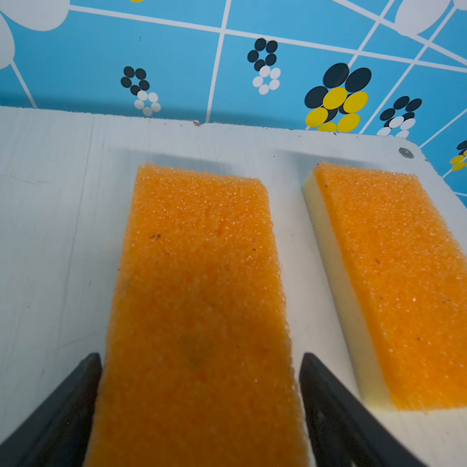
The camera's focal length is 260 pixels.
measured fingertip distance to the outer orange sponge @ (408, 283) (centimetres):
10
